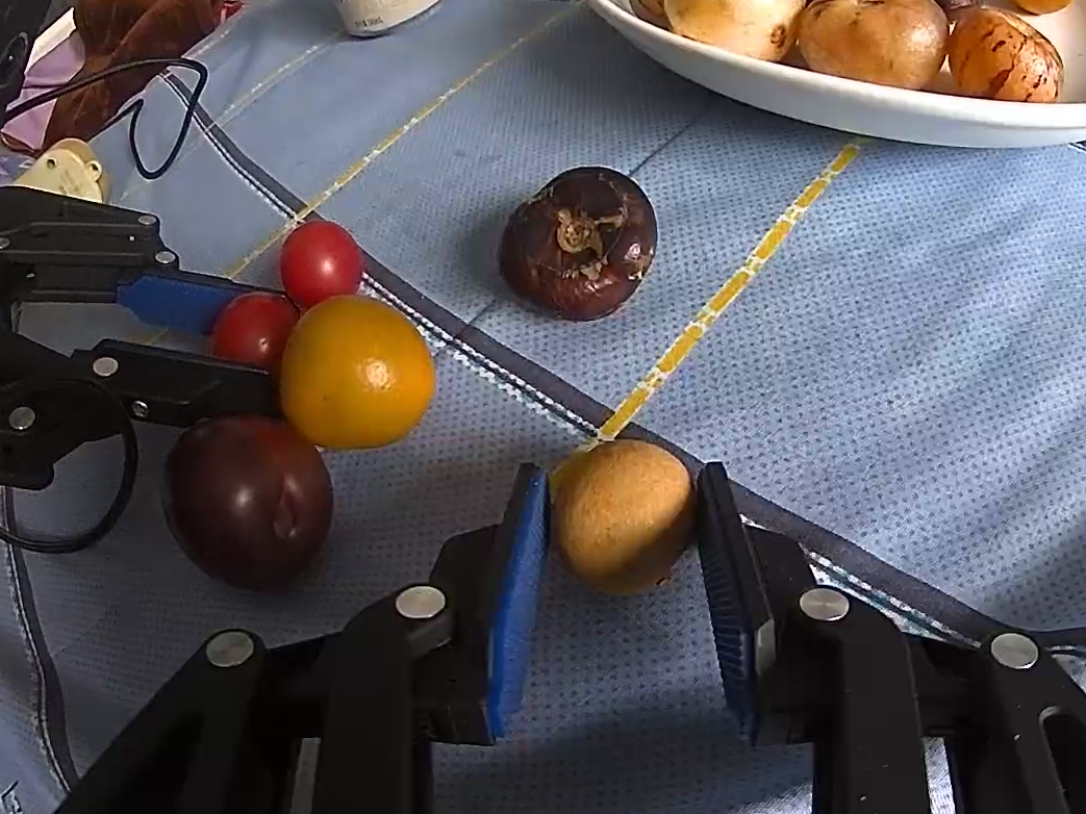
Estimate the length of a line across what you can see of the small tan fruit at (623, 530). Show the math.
Real size: about 2.9 cm
Edges: (619, 439), (626, 593)
Apparent size = sqrt((626 - 619)^2 + (593 - 439)^2) = 154 px
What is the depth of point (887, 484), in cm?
12.4
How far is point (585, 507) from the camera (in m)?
0.110
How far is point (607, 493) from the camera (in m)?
0.110
